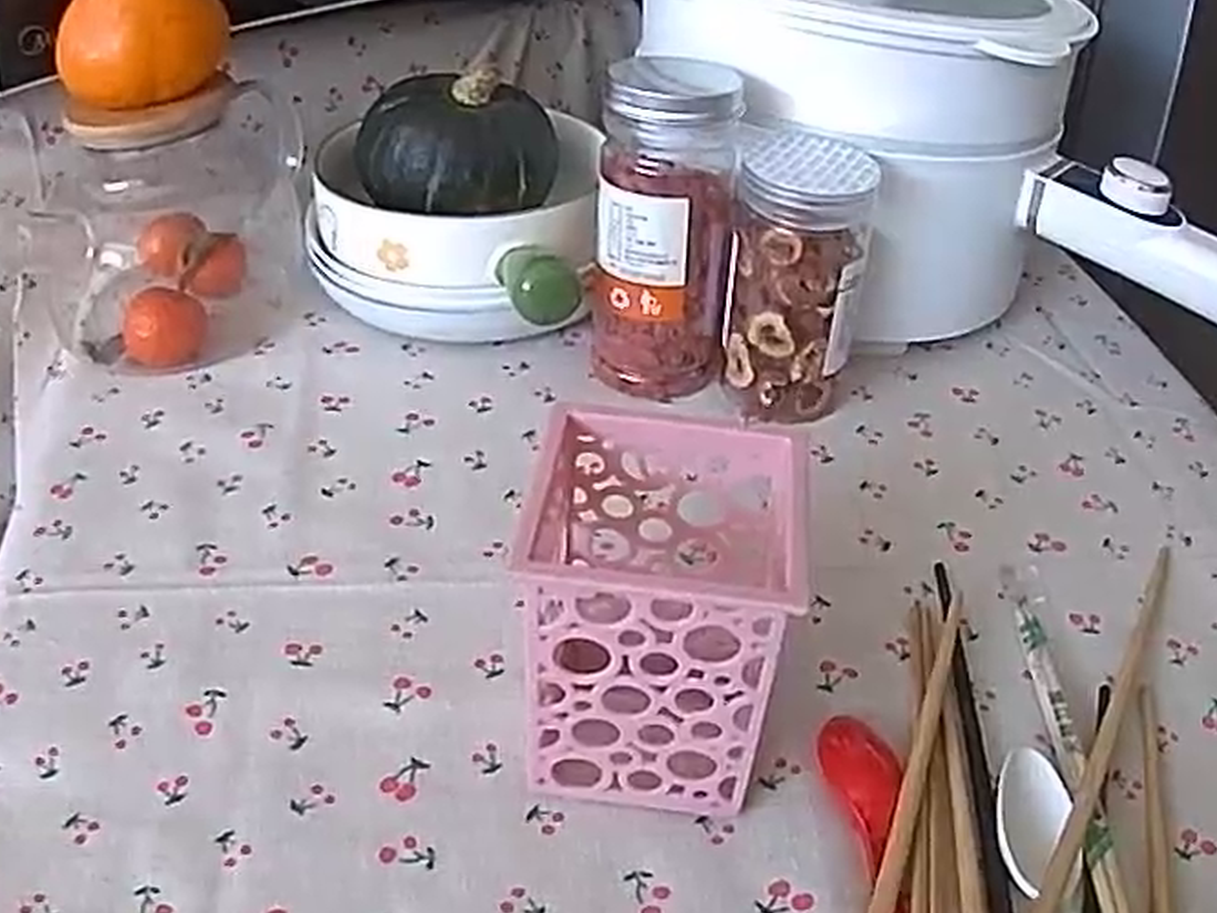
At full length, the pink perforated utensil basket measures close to 11.8 centimeters.
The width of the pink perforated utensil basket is 6.8 centimeters.
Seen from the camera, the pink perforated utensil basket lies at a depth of 35.5 centimeters.
